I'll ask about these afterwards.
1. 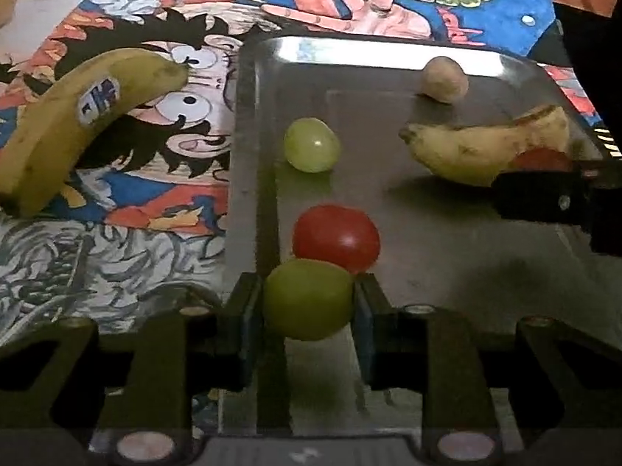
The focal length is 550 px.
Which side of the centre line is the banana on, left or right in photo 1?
left
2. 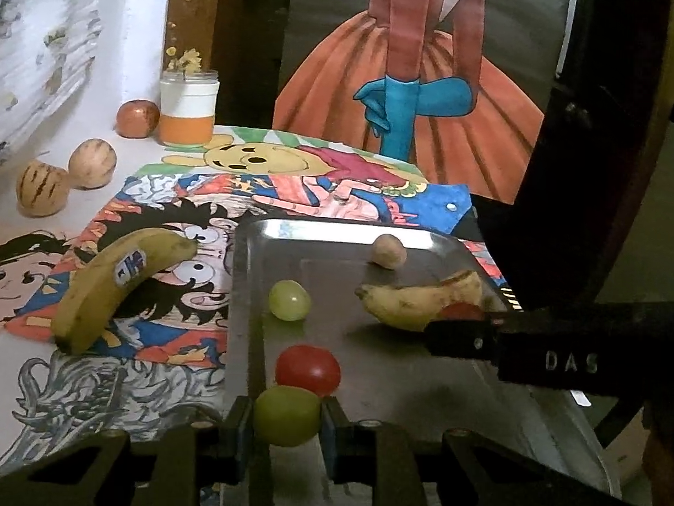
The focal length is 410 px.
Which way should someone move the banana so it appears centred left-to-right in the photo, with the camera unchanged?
right
